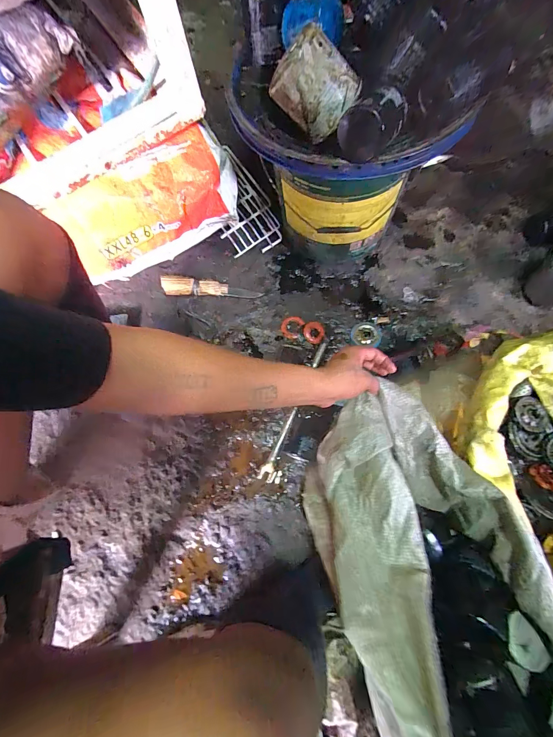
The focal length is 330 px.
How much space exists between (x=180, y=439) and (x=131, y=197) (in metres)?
0.478

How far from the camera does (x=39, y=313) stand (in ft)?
0.781

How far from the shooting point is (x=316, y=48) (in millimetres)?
408

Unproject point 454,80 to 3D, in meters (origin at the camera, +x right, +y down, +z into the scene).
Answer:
(0.228, -0.368, 0.423)

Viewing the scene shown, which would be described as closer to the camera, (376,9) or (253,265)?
(376,9)

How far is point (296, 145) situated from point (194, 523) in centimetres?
69.6

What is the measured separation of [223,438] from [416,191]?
829 millimetres

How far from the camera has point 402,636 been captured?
371 millimetres

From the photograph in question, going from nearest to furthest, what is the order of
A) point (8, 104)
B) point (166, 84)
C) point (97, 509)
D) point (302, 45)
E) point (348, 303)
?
point (302, 45)
point (8, 104)
point (166, 84)
point (97, 509)
point (348, 303)

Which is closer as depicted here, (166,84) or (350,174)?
(350,174)

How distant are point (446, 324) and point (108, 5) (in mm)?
889

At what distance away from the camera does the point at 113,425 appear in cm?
71.5

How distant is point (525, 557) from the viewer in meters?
0.451

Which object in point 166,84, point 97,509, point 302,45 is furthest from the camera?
point 97,509

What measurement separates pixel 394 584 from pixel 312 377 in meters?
0.275

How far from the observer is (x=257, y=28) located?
0.478 m

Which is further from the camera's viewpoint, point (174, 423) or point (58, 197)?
point (174, 423)

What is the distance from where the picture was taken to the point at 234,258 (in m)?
0.829

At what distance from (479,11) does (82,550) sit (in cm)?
106.9

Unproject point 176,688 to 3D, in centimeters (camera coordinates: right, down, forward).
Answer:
(-5.6, 17.8, 18.4)

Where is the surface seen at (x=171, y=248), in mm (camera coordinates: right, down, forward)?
(-215, -245, 677)

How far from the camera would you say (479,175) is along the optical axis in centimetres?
89.8

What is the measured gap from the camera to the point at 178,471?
0.689 metres
